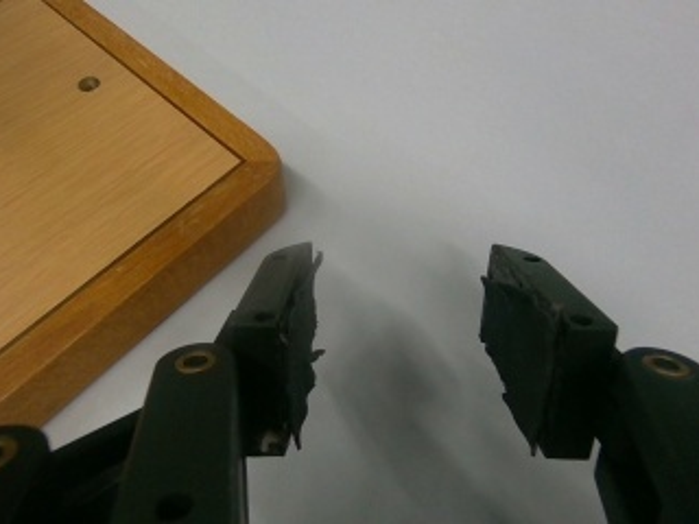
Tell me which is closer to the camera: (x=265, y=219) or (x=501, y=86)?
(x=265, y=219)

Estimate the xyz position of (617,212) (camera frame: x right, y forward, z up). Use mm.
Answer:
(82, 145, 15)

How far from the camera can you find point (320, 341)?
0.123 metres

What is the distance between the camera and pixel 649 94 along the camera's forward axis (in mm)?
169

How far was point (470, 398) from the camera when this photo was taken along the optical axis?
0.384 ft

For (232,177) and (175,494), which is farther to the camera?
(232,177)

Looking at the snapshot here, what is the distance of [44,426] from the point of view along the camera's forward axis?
105 millimetres

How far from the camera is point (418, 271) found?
13.3 centimetres

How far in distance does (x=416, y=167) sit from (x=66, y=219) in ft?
0.321

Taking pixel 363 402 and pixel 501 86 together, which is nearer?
pixel 363 402

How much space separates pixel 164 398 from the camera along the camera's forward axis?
6.0 cm

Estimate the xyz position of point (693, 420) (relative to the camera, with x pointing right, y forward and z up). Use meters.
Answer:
(0.041, 0.056, -0.019)

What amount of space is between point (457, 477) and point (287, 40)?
0.156 meters

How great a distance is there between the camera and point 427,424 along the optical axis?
0.114 m

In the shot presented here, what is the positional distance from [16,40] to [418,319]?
144mm

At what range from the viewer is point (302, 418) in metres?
0.082

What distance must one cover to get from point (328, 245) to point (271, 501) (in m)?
0.067

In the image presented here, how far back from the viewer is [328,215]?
14.1 centimetres

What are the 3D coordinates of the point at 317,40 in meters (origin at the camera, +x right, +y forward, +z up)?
(-0.012, 0.177, 0.083)

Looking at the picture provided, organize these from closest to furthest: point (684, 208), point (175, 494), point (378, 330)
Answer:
point (175, 494) < point (378, 330) < point (684, 208)

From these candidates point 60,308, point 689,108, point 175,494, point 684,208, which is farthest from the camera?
point 689,108

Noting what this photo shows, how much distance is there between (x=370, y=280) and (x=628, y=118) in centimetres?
11.1

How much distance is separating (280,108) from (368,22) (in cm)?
5.5
